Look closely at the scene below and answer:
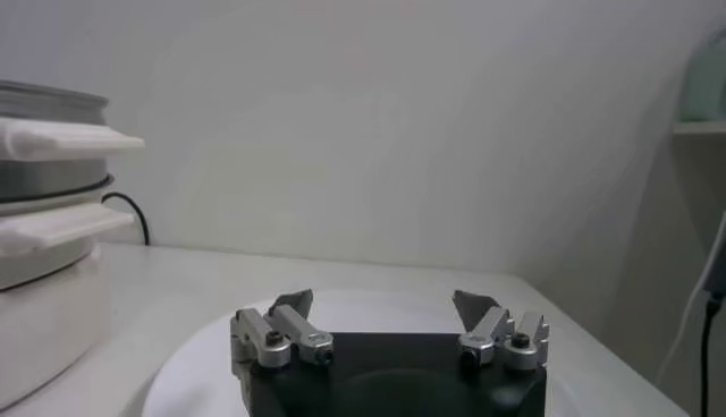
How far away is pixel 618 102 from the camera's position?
59.5 cm

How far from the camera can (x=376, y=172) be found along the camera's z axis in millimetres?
604

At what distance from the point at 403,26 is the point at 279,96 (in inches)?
8.53

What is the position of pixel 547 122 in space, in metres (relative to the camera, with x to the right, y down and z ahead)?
(0.291, -0.141, 0.597)

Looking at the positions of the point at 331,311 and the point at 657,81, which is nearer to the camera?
the point at 331,311

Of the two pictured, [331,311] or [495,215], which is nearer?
[331,311]

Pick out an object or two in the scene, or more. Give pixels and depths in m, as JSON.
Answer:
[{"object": "white plate", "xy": [199, 364], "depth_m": 0.294}]

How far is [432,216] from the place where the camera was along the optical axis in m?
0.623

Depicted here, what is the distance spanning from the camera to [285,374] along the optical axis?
0.134 metres

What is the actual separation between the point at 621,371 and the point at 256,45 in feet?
2.049

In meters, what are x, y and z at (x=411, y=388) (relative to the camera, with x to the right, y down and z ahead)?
(0.015, 0.061, 0.127)

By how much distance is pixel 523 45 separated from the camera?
57.0 cm

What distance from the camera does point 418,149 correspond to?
59.9 centimetres

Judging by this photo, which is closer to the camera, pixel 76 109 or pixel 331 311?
pixel 76 109

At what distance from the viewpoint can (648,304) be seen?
675 mm

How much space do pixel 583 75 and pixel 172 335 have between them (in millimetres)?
670

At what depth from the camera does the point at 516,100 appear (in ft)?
1.929

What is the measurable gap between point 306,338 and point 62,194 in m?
0.238
